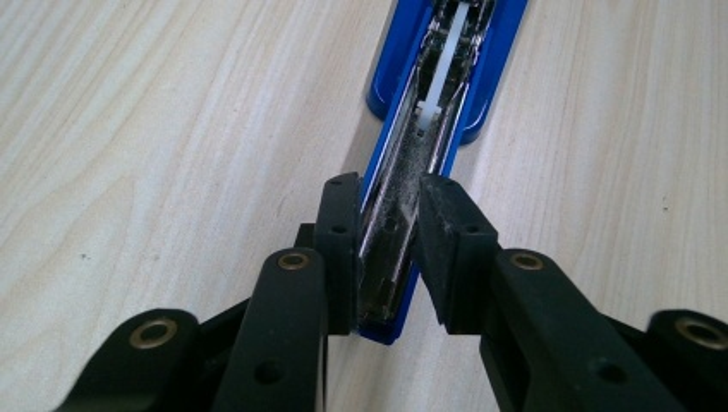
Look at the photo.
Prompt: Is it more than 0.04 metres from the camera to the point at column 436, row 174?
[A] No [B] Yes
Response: B

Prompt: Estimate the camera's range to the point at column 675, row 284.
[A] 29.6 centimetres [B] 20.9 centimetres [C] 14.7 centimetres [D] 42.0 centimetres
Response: C

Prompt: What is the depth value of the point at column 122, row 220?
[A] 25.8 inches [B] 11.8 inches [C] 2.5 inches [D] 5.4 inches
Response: D

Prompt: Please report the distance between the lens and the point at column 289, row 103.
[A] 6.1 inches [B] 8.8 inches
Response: A

